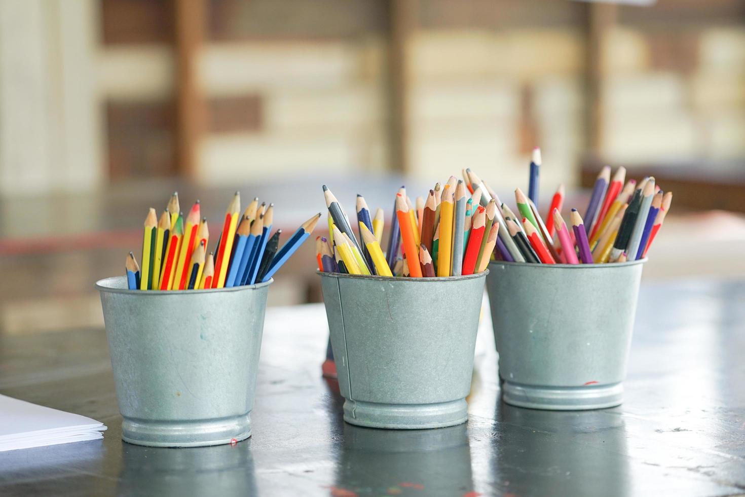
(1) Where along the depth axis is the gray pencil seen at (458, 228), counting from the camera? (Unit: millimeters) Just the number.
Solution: 1042
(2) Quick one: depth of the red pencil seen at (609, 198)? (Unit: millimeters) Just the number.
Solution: 1171
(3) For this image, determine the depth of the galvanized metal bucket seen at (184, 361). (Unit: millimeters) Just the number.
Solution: 1020
